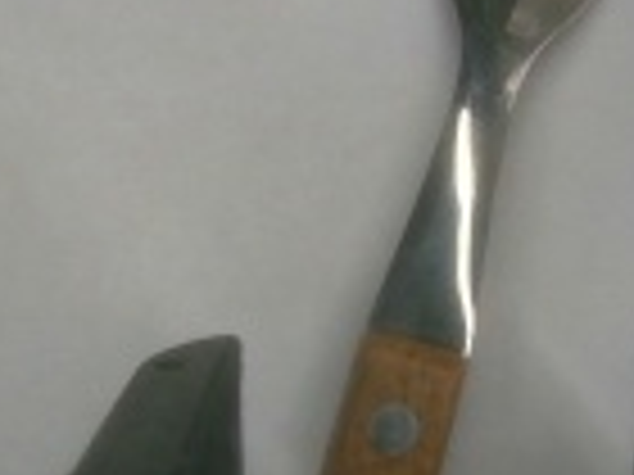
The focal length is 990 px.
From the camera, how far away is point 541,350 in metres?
0.128

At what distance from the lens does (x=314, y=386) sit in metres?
0.129

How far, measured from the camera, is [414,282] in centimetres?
12.3

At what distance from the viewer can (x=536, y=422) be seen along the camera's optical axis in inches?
4.95

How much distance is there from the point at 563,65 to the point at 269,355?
0.183 ft

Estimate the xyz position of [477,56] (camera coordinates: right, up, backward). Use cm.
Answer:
(2.2, 2.4, -13.4)

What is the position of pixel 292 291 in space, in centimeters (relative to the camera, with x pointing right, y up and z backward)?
(-0.3, -0.8, -13.2)

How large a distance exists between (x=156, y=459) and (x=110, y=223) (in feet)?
0.217

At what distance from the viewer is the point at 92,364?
13.2 centimetres

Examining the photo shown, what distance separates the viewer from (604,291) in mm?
129

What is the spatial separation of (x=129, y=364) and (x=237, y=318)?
0.016 meters

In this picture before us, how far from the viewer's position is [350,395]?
119 millimetres

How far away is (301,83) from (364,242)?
24 mm

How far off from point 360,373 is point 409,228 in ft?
0.071

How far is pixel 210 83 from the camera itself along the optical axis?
139 millimetres

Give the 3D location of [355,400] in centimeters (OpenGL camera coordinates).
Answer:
(0.5, -2.0, -11.8)

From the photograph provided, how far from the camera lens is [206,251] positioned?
5.29 inches
